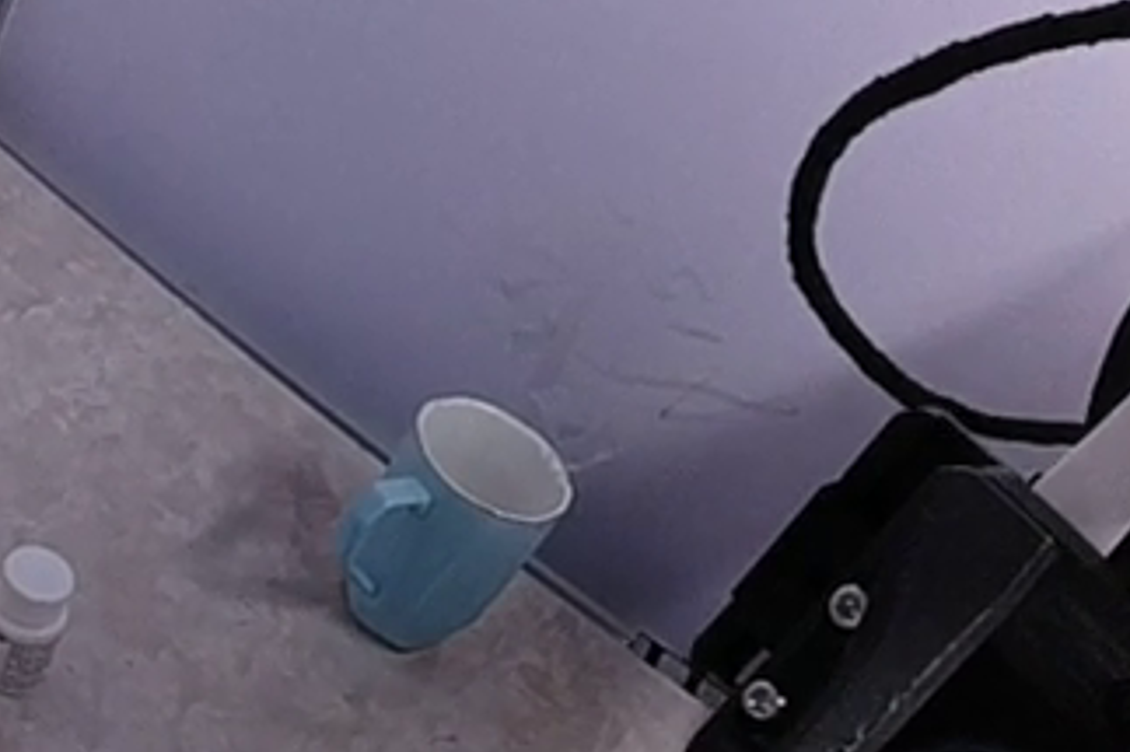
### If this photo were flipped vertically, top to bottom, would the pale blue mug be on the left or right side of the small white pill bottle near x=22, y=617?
right

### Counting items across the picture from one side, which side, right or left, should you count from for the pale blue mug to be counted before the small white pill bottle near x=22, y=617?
right

